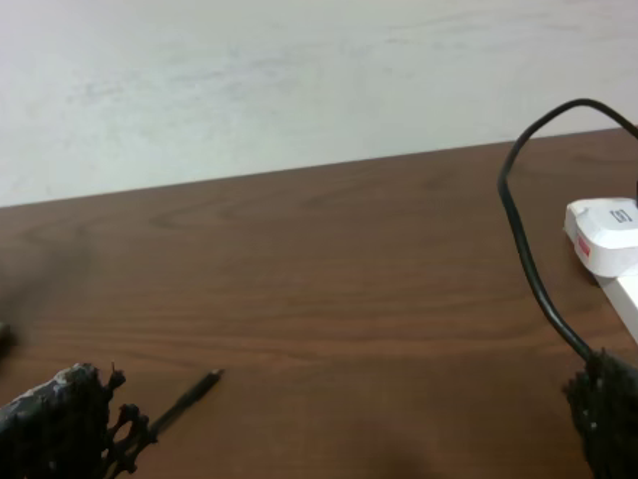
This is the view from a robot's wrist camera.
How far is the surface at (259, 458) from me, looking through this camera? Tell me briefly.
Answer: Measured from the camera, the surface at (259, 458) is 27.6 centimeters away.
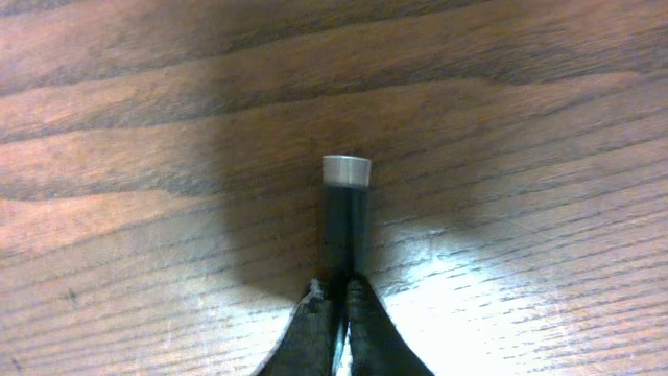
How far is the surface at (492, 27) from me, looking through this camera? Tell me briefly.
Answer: Measured from the camera, the surface at (492, 27) is 7.6 centimeters away.
